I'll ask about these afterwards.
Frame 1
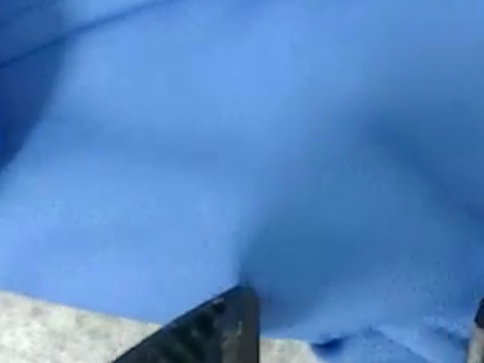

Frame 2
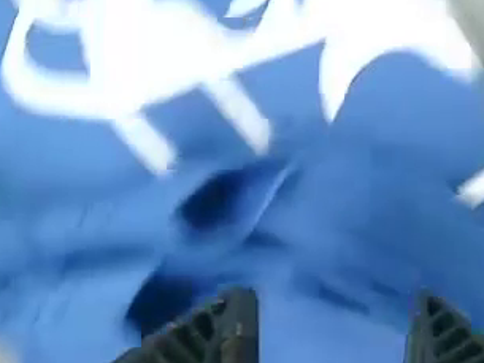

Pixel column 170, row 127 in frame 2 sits 16.6 centimetres from the camera.
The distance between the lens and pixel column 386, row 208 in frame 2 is 15.7 centimetres.
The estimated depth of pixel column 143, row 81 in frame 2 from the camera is 16.5 centimetres.
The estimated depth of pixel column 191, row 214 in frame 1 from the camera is 12.8 centimetres.
